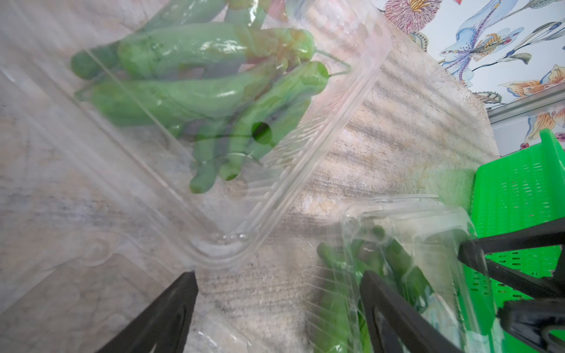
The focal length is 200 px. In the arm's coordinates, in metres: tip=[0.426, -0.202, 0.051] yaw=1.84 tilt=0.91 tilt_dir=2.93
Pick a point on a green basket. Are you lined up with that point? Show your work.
Green basket: at (501, 214)
Where the gripper would land, going straight down: (247, 272)
Error right in the image ≈ 0.345 m
Error up in the image ≈ 0.047 m
Image right, in the arm's axes = (cos(yaw), sin(yaw)) = (cos(1.84), sin(1.84)) = (-0.266, 0.964)
Image up, in the arm's axes = (-sin(yaw), cos(yaw)) = (-0.964, -0.266)
Move = error right · image right + error up · image up = 0.345 · (-0.266, 0.964) + 0.047 · (-0.964, -0.266) = (-0.137, 0.320) m
Target = tip + move = (0.426, -0.202) + (-0.137, 0.320) = (0.289, 0.118) m
Length of the move = √((-0.137)² + 0.320²) = 0.348 m
Lined up (within 0.02 m)? 0.348 ≥ 0.02, so no
